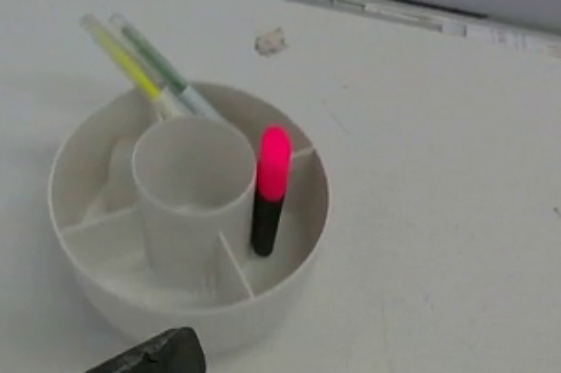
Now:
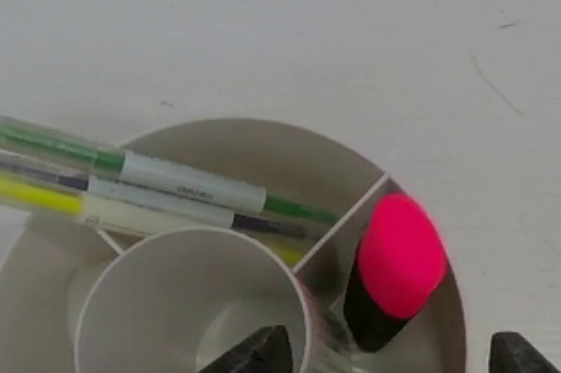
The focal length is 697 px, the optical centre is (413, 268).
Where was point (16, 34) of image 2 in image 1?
[22, 43]
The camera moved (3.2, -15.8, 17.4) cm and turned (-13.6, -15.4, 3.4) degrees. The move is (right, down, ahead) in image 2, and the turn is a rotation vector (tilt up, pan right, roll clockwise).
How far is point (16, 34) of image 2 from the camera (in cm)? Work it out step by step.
Same point in image 1: (22, 43)
Lens distortion: small
Corrected for the turn = (22, 43) rotated by (13.6, 15.4, -3.4) degrees = (198, -102)
Shift in x = 198 - 16 = 182 px
Pixels from centre = 198 - 413 = -215 px
Depth = (focal length * move right - pixels from centre * move ahead) / shift = (697 * 3.2 - (-215) * 17.4) / 182 = (2230.4 - (-3741)) / 182 = 5971.4 / 182 = 32.8 cm
